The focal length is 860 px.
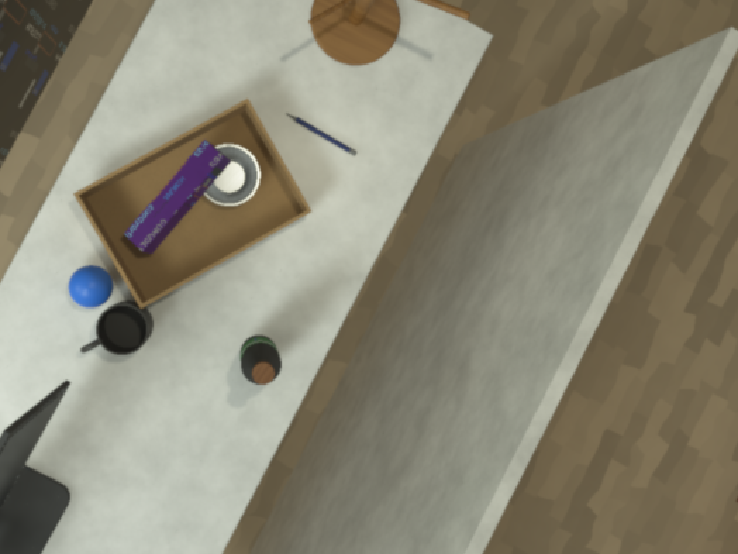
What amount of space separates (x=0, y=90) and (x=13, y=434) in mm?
1158

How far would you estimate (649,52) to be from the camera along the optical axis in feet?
7.855

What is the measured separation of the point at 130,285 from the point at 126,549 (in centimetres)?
43.2

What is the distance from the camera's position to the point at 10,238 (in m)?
2.150

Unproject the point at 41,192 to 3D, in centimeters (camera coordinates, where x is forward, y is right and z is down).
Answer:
(215.7, -83.0, -21.4)

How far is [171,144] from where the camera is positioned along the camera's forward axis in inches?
51.07

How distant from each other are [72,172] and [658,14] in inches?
68.54

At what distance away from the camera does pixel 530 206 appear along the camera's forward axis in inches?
58.32

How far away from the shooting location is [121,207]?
135.8cm

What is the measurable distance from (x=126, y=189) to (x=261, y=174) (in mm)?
216

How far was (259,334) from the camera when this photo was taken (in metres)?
1.400

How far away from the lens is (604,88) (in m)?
1.420

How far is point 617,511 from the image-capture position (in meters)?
2.427

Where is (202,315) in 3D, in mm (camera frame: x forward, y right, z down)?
(1387, -270, 61)

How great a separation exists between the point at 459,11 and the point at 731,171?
1.560 meters

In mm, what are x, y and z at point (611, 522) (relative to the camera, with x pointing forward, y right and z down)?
(2426, 673, 679)

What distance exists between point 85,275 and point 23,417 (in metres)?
0.352

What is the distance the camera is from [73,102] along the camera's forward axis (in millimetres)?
2161
